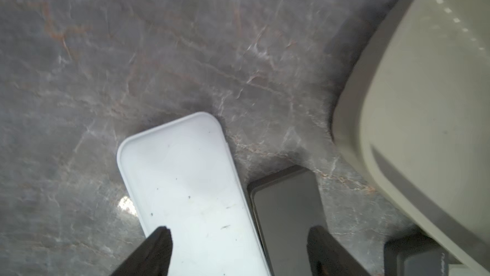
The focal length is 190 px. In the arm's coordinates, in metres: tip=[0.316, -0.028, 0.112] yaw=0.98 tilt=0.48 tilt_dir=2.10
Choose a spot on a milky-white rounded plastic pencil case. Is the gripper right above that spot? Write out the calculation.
Milky-white rounded plastic pencil case: pixel (193, 191)
Spot straight below the gripper: (217, 187)
Offset right in the image ≈ -0.021 m
Offset up in the image ≈ -0.002 m
Image right, in the arm's axes = (cos(yaw), sin(yaw)) = (cos(0.98), sin(0.98)) = (0.557, 0.830)
Image up, in the arm's axes = (-sin(yaw), cos(yaw)) = (-0.830, 0.557)
Move = offset right * image right + offset up * image up = -0.021 * (0.557, 0.830) + (-0.002) * (-0.830, 0.557) = (-0.010, -0.019) m
New position = tip + move = (0.316, -0.028) + (-0.010, -0.019) = (0.306, -0.047) m
Length of the move = sqrt((-0.010)^2 + (-0.019)^2) = 0.021 m
Lined up (within 0.02 m)? 0.021 >= 0.02, so no
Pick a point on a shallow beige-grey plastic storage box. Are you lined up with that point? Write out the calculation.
Shallow beige-grey plastic storage box: pixel (428, 111)
Spot straight below the gripper: (217, 187)
Offset right in the image ≈ 0.279 m
Offset up in the image ≈ 0.069 m
Image right, in the arm's axes = (cos(yaw), sin(yaw)) = (cos(0.98), sin(0.98)) = (0.557, 0.830)
Image up, in the arm's axes = (-sin(yaw), cos(yaw)) = (-0.830, 0.557)
Move = offset right * image right + offset up * image up = 0.279 * (0.557, 0.830) + 0.069 * (-0.830, 0.557) = (0.098, 0.270) m
New position = tip + move = (0.316, -0.028) + (0.098, 0.270) = (0.414, 0.242) m
Length of the move = sqrt(0.098^2 + 0.270^2) = 0.287 m
Lined up (within 0.02 m)? 0.287 >= 0.02, so no
